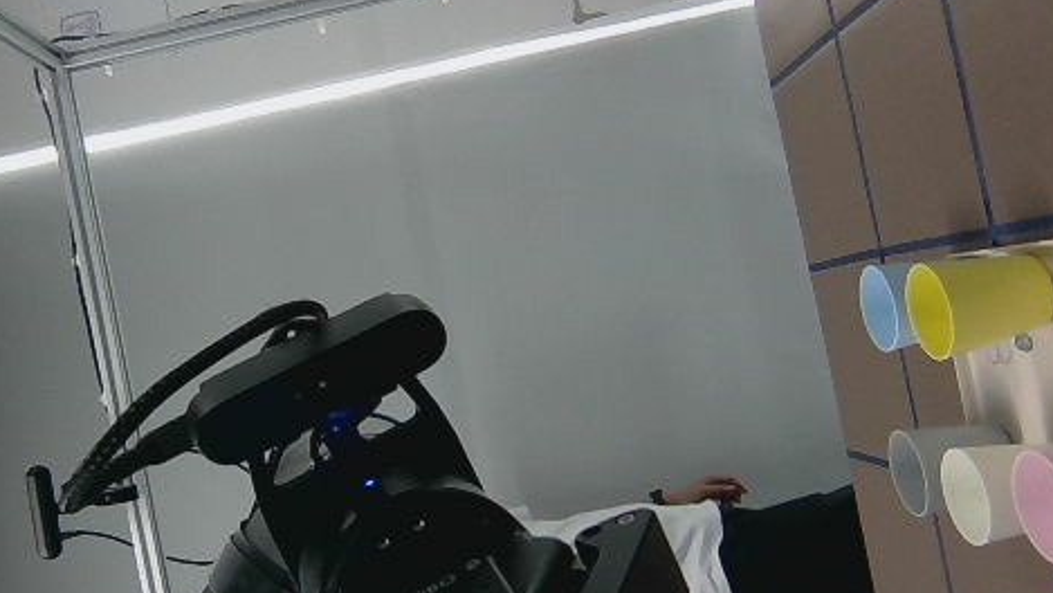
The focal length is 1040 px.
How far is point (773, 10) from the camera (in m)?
1.264
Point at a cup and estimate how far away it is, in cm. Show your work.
Location: (968, 302)
Endpoints: (967, 256), (995, 339)
Apparent span = sqrt((995 - 967)**2 + (339 - 256)**2) = 88 px
Actual span ~ 6.6 cm
Depth = focal length * actual span / apparent span = 1040 * 6.6 / 88 = 78.0 cm
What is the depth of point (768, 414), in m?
2.382
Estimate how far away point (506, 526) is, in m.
0.328
